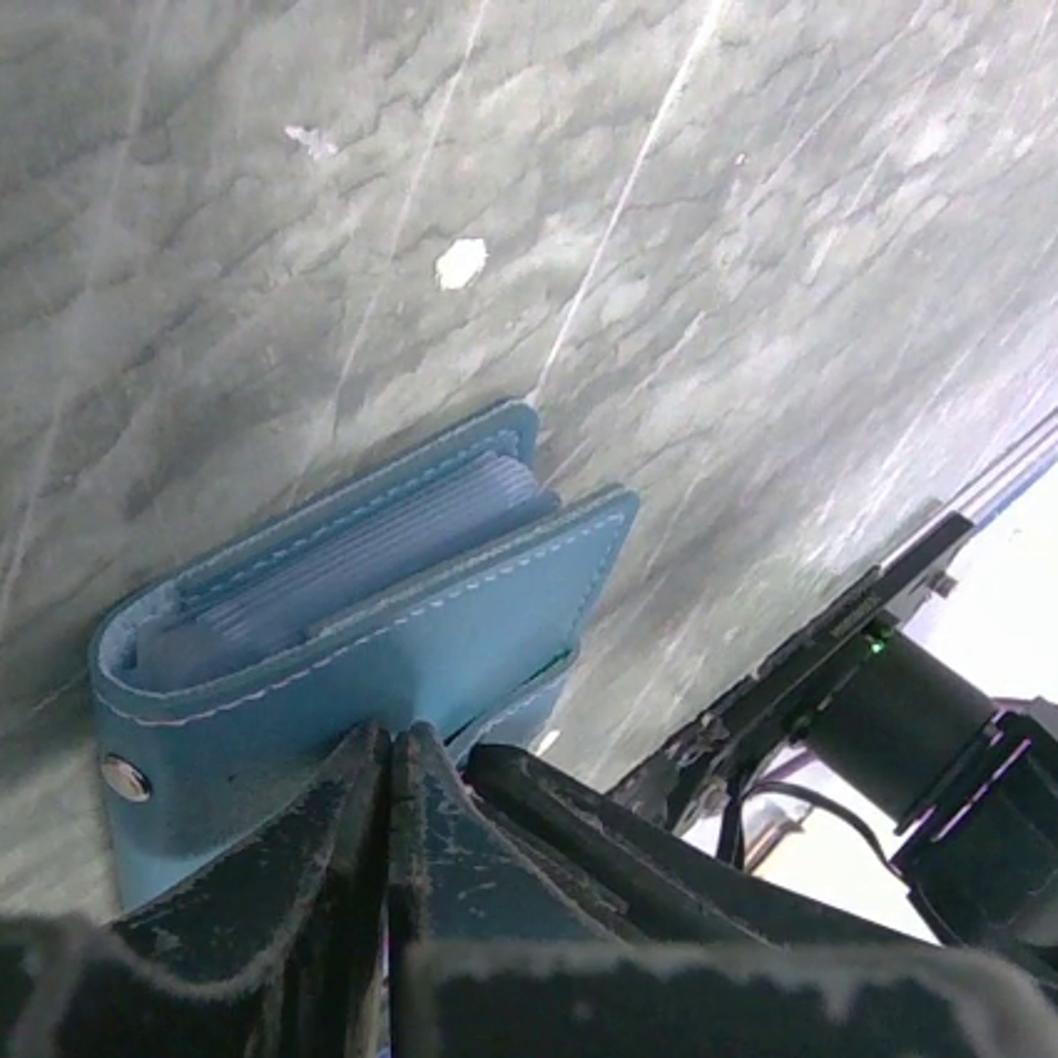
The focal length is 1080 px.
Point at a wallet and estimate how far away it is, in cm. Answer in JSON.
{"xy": [394, 608], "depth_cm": 12.7}
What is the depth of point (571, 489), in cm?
18.2
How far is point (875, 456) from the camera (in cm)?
31.7
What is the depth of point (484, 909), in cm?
8.2
